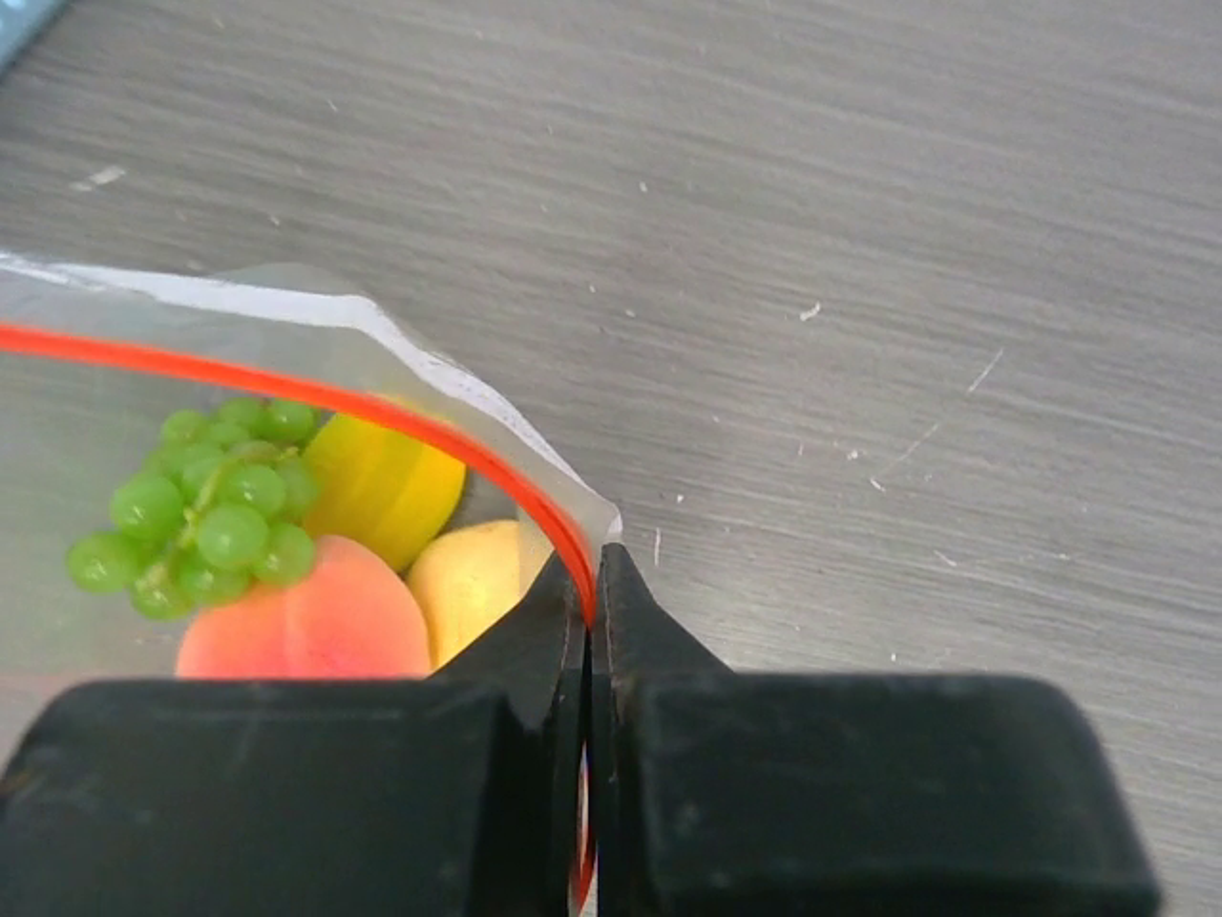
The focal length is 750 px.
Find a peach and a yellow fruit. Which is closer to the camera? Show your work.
Peach: at (350, 621), depth ≈ 22.4 cm
Yellow fruit: at (392, 488), depth ≈ 26.4 cm
Depths: 22.4 < 26.4
Closer: peach
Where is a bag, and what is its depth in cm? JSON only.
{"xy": [79, 440], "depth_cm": 33.4}
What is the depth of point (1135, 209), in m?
0.39
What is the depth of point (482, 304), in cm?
35.5
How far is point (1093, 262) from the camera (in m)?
0.38
